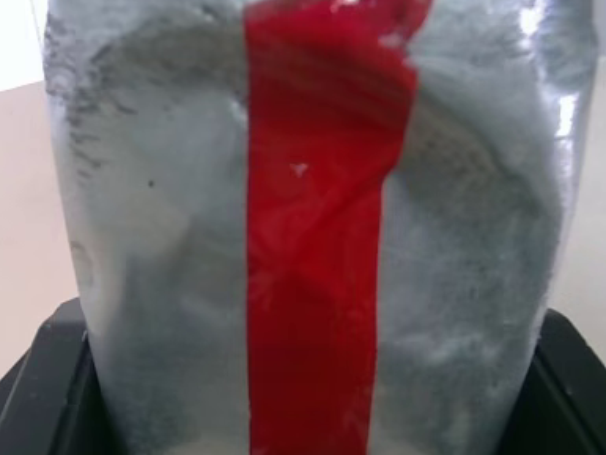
### If I'm looking through this camera, how far away is the spot at (84, 366)? Roughly is fine.
roughly 3 in

### At what distance from the camera does the spot at (597, 410) appear? Roughly is fine.
roughly 3 in

### Please give distance of the spot at (597, 410) from the spot at (148, 125). Roughly is fine.
roughly 2 in

